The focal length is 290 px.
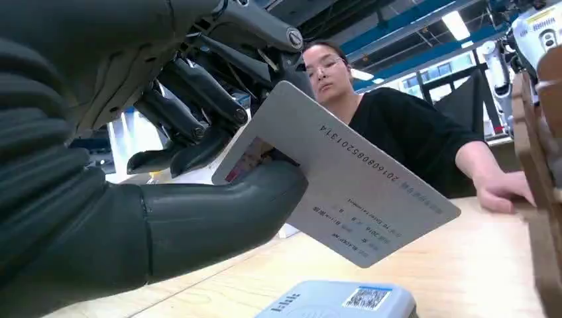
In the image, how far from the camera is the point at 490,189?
0.415 meters

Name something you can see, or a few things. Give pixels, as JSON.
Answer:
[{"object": "grey ID card", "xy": [344, 178]}]
